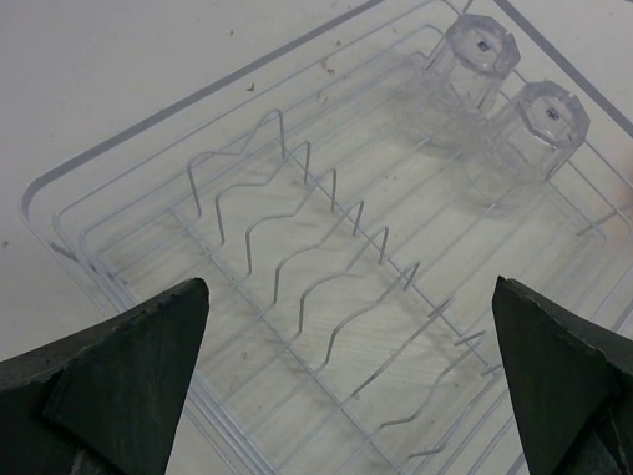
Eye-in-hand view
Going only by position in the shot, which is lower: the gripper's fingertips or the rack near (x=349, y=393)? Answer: the rack near (x=349, y=393)
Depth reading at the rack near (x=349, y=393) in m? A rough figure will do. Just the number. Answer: 0.38
